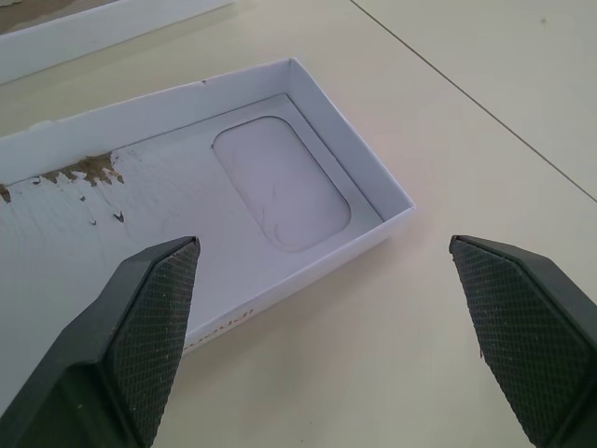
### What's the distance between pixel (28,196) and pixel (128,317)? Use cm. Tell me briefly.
~14.0 centimetres

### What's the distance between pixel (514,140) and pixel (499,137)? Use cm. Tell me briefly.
~1.0 centimetres

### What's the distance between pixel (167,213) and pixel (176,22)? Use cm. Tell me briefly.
~14.5 centimetres

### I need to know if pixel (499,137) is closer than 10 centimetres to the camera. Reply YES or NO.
NO

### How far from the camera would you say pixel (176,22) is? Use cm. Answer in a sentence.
I'd say 23.9 centimetres.

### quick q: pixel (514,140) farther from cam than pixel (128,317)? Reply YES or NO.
YES

